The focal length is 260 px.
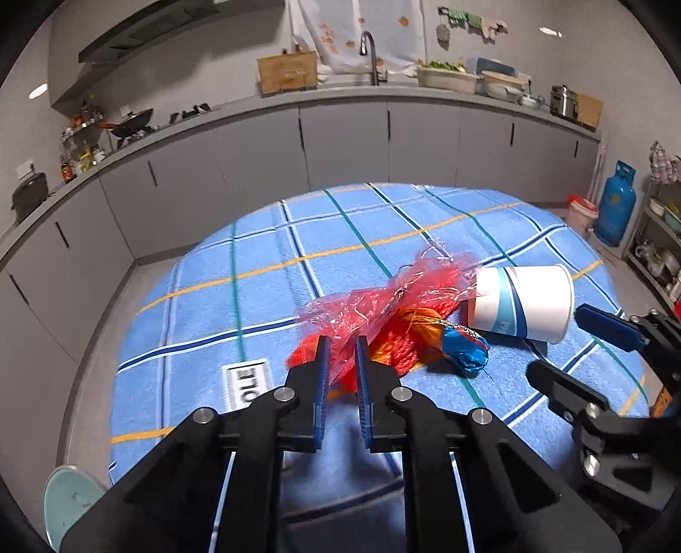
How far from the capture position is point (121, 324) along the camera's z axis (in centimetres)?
104.1

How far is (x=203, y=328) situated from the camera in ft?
0.725

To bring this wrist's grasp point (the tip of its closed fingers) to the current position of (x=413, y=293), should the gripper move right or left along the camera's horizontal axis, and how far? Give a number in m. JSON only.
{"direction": "right", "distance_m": 0.045}

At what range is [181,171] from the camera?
110.1 centimetres

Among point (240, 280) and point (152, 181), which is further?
point (152, 181)

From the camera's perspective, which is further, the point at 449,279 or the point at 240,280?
the point at 240,280

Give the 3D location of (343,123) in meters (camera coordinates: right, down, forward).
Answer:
(0.013, -0.752, 1.105)

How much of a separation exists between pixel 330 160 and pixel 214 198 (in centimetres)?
64.3

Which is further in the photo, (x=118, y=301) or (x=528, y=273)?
(x=118, y=301)

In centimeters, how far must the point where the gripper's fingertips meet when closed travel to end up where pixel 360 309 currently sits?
2.2

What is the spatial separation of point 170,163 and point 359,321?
1.430 meters

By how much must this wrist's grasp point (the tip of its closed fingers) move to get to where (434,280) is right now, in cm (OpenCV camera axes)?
(6.1, -3.4, 3.2)

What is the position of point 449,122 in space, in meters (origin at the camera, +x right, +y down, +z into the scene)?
(0.582, -0.841, 1.139)

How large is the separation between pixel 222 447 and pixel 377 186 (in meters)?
0.441

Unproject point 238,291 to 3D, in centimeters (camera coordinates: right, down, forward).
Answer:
(-10.6, 1.2, 25.8)

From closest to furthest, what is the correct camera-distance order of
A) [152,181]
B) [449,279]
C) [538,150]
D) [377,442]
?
[377,442] → [449,279] → [152,181] → [538,150]

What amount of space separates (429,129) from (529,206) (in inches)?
42.02

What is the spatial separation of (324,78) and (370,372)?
6.097 ft

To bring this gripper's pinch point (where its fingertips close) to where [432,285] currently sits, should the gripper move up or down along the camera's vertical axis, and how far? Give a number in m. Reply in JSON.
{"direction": "up", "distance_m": 0.031}

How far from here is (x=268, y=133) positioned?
1080 mm

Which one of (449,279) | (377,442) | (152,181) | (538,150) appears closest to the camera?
(377,442)

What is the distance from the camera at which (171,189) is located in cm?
114.8

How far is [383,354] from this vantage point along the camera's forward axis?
0.164 meters

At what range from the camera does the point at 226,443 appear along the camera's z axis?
0.063 metres

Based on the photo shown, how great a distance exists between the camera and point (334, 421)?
16.0 centimetres

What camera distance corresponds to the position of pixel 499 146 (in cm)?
123.9

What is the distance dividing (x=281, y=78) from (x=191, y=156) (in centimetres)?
74.0
